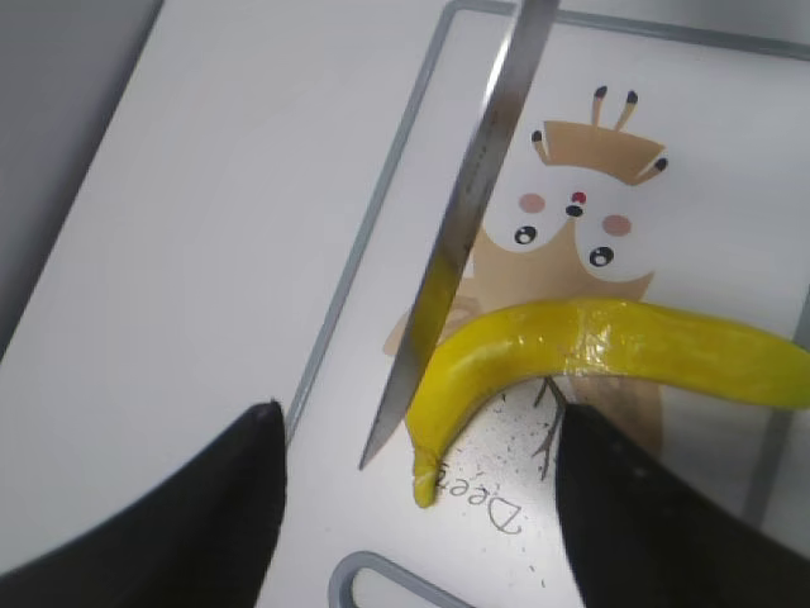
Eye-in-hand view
Operator: Along the line the hand is pointing, how far ahead of the fingertips does the banana at x=727, y=360 lie?
1) 7.4 centimetres
2) 4.5 centimetres
3) 12.2 centimetres
4) 20.3 centimetres
Robot: 3
Operator: The gripper needs to line up with the banana at x=727, y=360; what side-to-side move does that take?
1) left 12.4 centimetres
2) right 12.4 centimetres
Robot: 2
